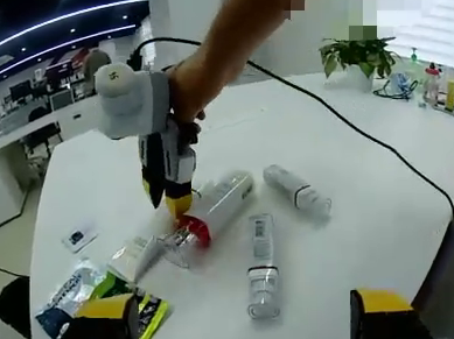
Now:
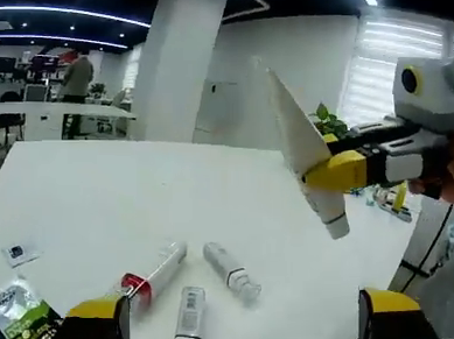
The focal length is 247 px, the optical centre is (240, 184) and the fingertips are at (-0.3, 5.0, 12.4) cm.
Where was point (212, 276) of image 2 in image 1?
[279, 199]
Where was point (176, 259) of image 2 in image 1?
[239, 194]
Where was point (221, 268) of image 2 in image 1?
[285, 189]
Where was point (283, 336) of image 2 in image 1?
[362, 248]
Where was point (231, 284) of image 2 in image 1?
[300, 203]
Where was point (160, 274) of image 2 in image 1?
[220, 210]
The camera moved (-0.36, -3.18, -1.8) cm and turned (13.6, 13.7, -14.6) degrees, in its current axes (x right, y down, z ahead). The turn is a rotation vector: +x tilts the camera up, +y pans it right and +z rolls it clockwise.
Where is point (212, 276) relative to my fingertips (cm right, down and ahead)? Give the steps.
Same point in image 1: (279, 199)
Lens distortion: too large to triangulate
Depth ~ 34.8 cm
Right of the camera ~ -4.1 cm
Down from the camera ~ 13.6 cm
Offset = (right, down, depth) - fingertips = (-4.1, 13.6, 34.8) - (-0.3, 5.0, 12.4) = (-3.8, 8.6, 22.4) cm
Between the fingers? no
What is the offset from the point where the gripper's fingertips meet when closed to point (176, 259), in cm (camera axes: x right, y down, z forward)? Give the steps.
Same point in image 1: (239, 194)
Lens distortion: too large to triangulate
Depth ~ 33.4 cm
Right of the camera ~ -9.1 cm
Down from the camera ~ 10.6 cm
Offset = (right, down, depth) - fingertips = (-9.1, 10.6, 33.4) - (-0.3, 5.0, 12.4) = (-8.8, 5.6, 21.0) cm
Between the fingers? no
